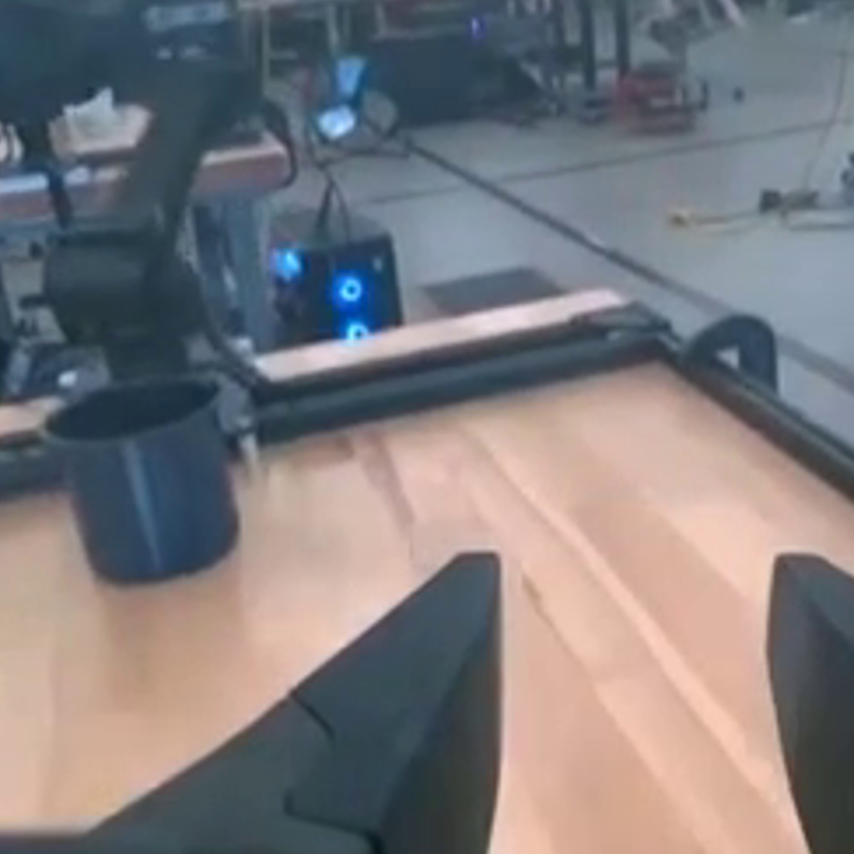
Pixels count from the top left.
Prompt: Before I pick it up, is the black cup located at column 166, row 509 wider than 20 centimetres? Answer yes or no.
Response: No.

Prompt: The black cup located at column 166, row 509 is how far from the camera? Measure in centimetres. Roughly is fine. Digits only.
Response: 62

